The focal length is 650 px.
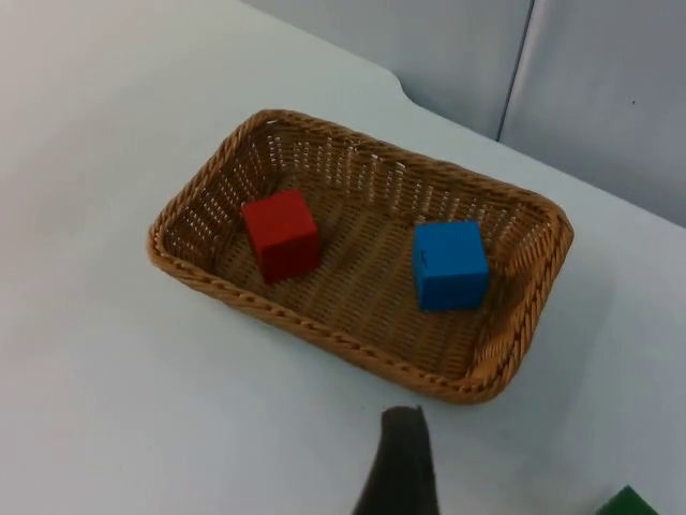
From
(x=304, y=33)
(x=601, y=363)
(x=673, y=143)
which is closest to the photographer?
(x=601, y=363)

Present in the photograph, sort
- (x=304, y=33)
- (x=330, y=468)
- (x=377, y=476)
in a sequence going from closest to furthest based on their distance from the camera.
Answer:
1. (x=377, y=476)
2. (x=330, y=468)
3. (x=304, y=33)

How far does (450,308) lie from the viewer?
1.694ft

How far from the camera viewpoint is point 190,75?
2.330ft

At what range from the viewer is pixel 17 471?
46.2 centimetres

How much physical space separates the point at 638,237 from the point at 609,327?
10.2 cm

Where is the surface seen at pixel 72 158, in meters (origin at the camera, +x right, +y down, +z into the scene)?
(-0.261, -0.115, 0.639)

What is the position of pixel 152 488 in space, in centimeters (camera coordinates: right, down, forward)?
(-13.0, 14.7, 45.4)

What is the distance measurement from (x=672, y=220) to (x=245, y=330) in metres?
0.41

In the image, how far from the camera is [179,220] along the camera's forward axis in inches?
20.33

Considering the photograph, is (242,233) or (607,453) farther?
(242,233)

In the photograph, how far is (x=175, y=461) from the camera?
46.5 centimetres

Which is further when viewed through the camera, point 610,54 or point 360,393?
point 610,54

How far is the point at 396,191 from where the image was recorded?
0.56 meters

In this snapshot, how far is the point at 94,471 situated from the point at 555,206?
392mm

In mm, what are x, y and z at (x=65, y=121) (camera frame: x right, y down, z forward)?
(-280, -157, 670)

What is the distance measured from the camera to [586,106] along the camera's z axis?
588mm

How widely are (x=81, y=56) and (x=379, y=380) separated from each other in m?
0.51

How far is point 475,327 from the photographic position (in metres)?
0.51

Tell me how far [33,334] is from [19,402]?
0.06 m

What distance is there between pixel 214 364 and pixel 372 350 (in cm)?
13.7

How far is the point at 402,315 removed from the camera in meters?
0.52

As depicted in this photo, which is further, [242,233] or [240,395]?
[242,233]
